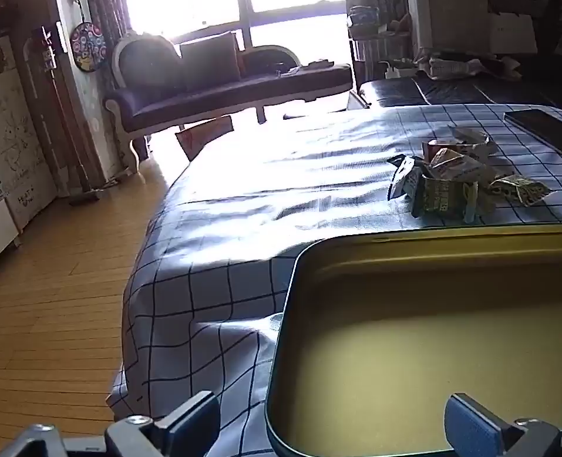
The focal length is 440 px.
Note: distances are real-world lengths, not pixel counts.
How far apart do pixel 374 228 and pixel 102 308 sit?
1.378 metres

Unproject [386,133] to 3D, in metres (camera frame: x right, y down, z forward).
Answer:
(0.156, -0.146, 0.642)

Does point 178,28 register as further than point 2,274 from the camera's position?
Yes

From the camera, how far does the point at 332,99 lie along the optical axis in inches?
111.74

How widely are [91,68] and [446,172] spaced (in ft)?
9.615

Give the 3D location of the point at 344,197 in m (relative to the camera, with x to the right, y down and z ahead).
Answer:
(0.071, -0.036, 0.496)

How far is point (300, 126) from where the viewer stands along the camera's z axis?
739 mm

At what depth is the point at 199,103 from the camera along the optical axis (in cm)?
279.9

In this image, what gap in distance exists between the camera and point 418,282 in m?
0.339

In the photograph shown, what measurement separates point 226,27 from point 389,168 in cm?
298.5

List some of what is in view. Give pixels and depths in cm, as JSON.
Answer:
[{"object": "counter", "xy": [265, 188], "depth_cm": 55.0}, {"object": "shallow tin", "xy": [500, 329], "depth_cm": 27.4}, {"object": "dark phone", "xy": [552, 133], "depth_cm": 54.9}]

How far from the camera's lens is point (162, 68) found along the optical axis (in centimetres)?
298.0

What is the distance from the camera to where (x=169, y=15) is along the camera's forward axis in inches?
119.33

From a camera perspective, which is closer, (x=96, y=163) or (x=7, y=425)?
(x=7, y=425)

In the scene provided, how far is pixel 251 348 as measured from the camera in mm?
338

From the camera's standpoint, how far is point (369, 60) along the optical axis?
8.684 ft

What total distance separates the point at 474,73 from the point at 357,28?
0.905m

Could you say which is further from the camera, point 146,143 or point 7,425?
point 146,143
